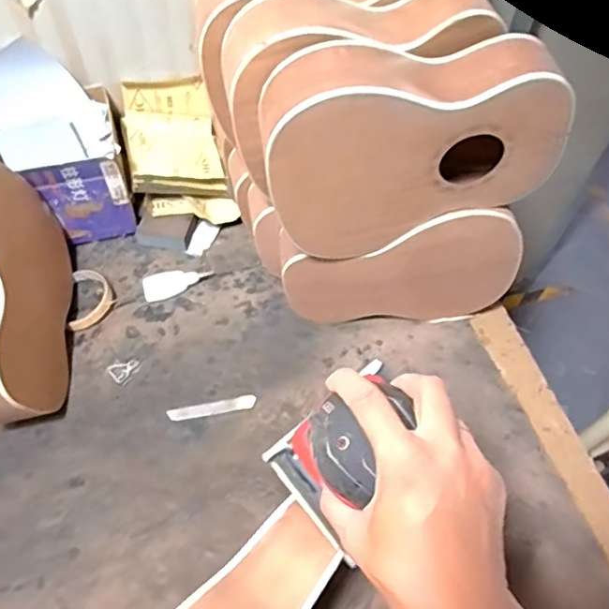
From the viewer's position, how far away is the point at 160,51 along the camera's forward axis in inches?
29.45

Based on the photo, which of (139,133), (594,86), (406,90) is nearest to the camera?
(406,90)

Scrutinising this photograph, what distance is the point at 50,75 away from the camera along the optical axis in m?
0.720

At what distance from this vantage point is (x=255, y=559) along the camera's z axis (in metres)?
0.436

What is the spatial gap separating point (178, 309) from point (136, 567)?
0.306m

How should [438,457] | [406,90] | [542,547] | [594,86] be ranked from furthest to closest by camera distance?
[594,86], [542,547], [406,90], [438,457]

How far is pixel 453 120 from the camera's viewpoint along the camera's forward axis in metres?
0.462

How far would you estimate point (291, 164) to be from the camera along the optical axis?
474 mm

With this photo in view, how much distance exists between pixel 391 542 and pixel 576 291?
1.672m

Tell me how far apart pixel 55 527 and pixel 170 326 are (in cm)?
26.0

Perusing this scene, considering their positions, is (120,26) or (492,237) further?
(120,26)

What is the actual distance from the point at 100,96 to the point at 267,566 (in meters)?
0.636

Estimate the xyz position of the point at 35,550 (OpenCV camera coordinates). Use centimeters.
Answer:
(-27.7, 25.3, 57.3)

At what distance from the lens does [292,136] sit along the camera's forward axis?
452mm

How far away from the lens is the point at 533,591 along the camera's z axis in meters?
0.562

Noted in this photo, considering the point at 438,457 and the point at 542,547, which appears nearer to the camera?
the point at 438,457

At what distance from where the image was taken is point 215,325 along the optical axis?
0.718m

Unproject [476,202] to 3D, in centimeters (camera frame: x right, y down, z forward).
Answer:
(16.8, -9.9, 54.8)

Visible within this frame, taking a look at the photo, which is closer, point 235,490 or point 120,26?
point 235,490

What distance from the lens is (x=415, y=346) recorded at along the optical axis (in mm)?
705

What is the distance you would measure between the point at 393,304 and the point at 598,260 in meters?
1.413

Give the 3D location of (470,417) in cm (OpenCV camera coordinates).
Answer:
(19.4, 13.2, 65.3)

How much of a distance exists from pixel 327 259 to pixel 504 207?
0.189 meters
